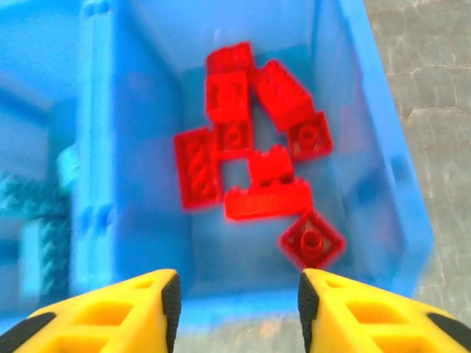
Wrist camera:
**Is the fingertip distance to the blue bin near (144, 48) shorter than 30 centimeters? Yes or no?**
Yes

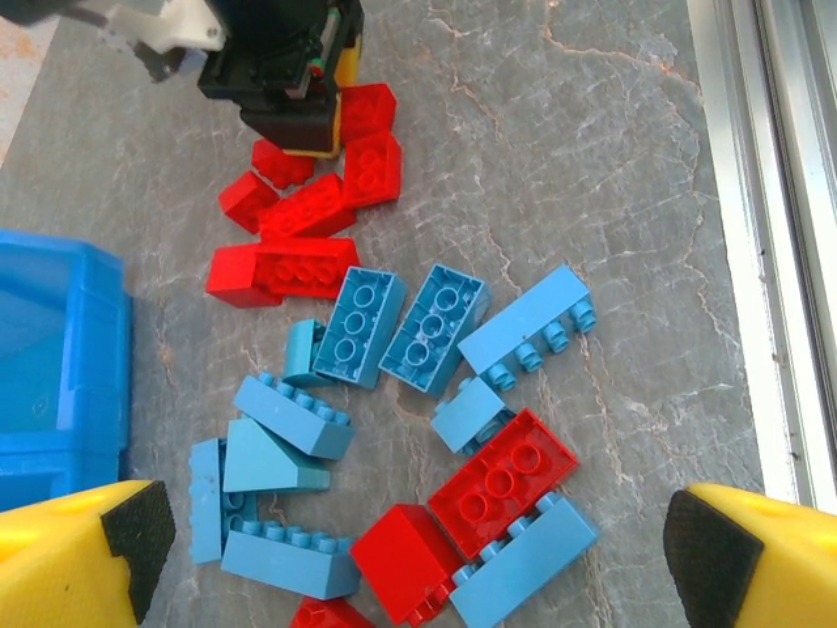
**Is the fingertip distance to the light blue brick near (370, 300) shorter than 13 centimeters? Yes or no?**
No

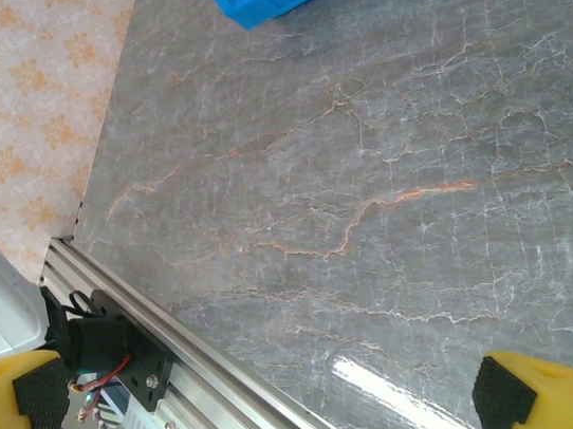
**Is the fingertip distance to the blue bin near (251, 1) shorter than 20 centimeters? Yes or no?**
No

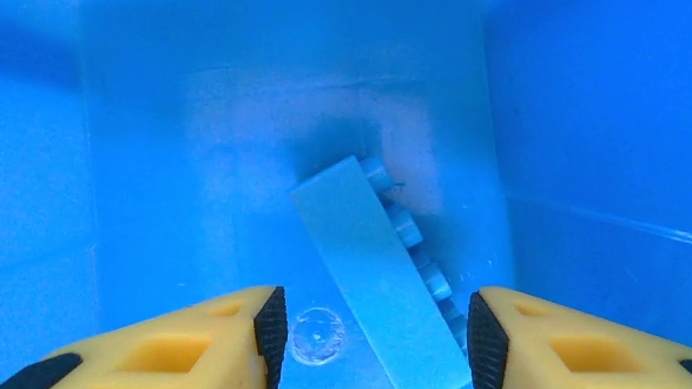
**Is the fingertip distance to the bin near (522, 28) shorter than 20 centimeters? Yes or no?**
Yes

